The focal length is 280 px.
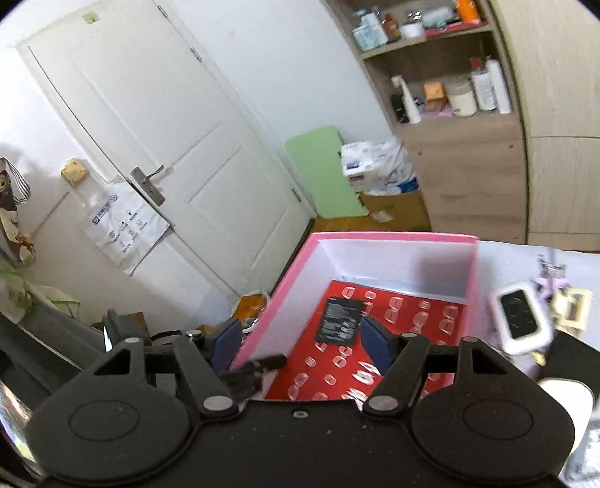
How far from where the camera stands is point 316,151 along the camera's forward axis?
1.509 meters

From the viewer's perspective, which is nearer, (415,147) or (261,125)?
(415,147)

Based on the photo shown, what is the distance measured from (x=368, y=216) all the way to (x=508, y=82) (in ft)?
3.792

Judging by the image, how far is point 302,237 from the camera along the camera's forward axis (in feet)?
5.821

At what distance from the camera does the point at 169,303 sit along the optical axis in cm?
116.0

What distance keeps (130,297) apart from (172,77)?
1.074m

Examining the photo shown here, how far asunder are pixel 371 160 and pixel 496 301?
1.039 m

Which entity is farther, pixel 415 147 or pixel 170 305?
pixel 170 305

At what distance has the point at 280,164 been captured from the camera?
1.672 meters

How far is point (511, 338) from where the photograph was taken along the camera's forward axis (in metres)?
0.209

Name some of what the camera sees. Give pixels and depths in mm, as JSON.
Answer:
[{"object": "dark screen", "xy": [519, 314], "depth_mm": 220}, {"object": "box", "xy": [394, 237], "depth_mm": 295}]

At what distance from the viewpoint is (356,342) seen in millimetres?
312

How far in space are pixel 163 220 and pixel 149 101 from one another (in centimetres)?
57.8

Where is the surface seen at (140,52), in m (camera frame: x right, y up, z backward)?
(-0.775, 0.998, -0.910)

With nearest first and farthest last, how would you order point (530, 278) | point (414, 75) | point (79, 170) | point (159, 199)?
point (530, 278), point (79, 170), point (414, 75), point (159, 199)

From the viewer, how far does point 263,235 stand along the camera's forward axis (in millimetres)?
1571

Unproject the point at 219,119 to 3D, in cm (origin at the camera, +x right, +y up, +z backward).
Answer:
(-42.9, 73.8, -131.6)

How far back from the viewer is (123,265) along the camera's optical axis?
3.267 ft
